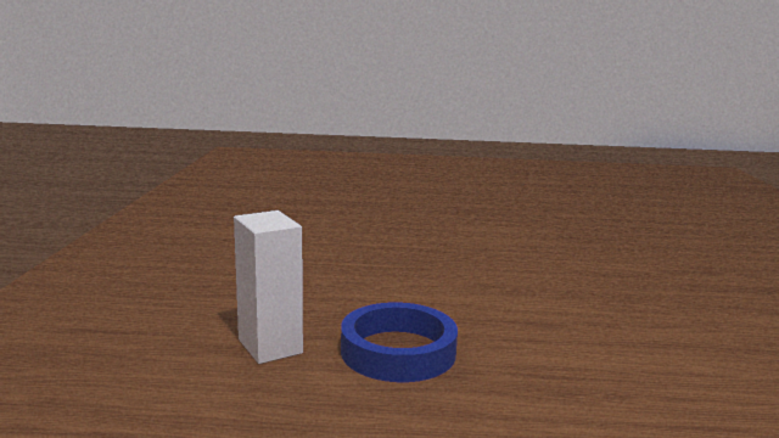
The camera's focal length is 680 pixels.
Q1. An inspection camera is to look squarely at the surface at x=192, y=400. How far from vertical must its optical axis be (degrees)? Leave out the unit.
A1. 0

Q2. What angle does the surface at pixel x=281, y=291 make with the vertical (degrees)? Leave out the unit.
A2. 0

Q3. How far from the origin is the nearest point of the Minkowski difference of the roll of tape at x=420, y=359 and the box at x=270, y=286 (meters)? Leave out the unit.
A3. 0.032

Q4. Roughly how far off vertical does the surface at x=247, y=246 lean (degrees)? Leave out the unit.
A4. 0

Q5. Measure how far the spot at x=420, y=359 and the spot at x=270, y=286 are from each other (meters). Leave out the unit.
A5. 0.131

